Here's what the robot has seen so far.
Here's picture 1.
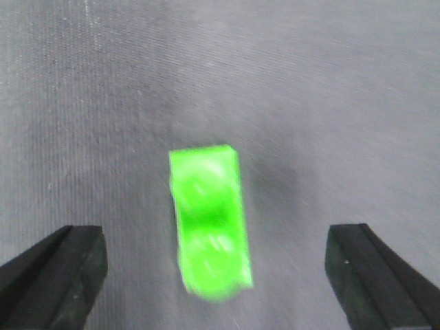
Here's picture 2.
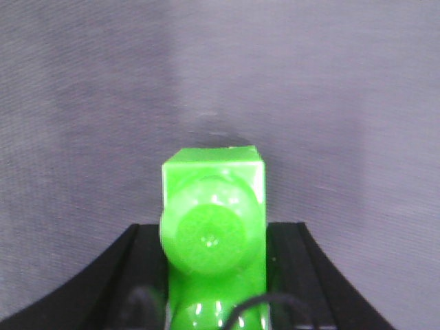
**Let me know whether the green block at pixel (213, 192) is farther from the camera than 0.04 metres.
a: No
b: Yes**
b

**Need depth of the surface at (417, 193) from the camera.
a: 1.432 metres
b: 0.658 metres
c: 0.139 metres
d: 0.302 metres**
c

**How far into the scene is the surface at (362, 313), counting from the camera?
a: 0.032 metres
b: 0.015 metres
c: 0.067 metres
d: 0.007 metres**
c

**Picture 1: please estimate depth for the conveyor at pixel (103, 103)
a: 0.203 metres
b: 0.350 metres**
a

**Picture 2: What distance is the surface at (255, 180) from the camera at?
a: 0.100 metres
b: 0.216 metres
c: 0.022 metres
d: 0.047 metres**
a

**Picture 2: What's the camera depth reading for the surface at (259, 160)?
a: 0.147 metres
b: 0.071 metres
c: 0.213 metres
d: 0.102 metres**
d

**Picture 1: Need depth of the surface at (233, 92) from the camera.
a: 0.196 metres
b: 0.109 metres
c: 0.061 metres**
a

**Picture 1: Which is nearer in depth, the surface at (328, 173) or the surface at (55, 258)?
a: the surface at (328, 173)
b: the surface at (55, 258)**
b

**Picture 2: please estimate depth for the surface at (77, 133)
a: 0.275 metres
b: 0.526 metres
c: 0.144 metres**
c

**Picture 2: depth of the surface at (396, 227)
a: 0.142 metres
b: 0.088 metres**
a

